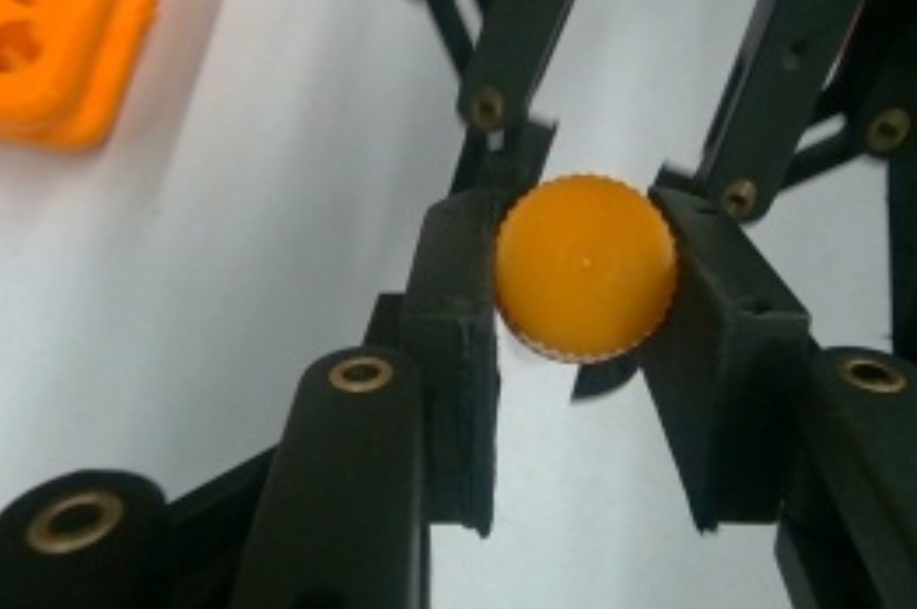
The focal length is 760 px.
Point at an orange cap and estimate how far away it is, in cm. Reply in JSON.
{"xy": [586, 246], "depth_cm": 9.0}
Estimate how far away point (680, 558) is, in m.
0.234
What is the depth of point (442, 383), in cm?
7.7
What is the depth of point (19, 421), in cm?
23.1
